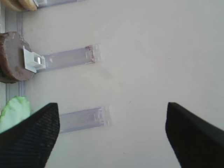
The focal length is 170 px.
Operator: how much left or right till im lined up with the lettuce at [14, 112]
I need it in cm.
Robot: left: 14.8 cm
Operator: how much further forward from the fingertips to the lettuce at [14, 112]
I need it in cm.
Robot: roughly 12.0 cm
